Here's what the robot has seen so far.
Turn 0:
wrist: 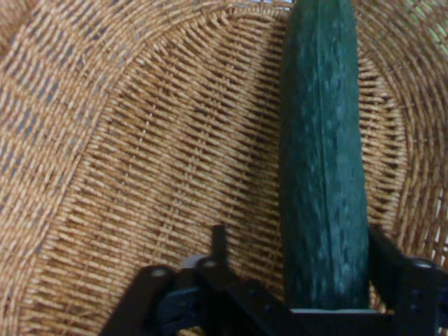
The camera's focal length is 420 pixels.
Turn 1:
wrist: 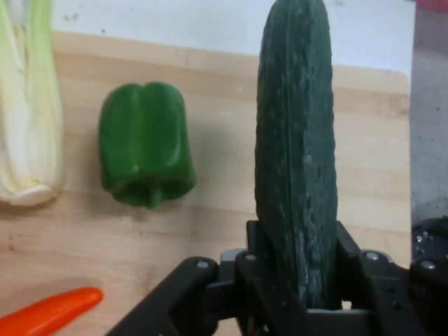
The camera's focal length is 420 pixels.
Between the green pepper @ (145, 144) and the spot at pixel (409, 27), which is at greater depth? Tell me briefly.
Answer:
The spot at pixel (409, 27) is further.
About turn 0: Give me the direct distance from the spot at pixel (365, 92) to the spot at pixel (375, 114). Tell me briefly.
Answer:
1.4 cm or so.
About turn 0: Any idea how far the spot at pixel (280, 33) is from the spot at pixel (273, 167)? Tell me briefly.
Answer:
The distance is about 7.4 cm.
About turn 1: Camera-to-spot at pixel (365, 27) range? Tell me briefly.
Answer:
About 39.7 cm from the camera.
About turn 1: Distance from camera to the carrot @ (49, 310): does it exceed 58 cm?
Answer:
no
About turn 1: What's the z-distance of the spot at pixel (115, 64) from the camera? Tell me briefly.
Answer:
Somewhere near 36.0 cm.
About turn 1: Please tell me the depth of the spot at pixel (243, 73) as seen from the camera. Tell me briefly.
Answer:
I'd estimate 35.9 cm.
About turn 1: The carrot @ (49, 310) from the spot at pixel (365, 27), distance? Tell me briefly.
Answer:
I get 35.4 cm.
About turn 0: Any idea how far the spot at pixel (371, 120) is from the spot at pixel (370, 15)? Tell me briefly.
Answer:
That's roughly 5.6 cm.
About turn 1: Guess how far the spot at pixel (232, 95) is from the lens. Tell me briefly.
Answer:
35.4 cm or so.
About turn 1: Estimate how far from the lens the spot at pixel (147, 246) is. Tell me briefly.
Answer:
I'd say 32.1 cm.
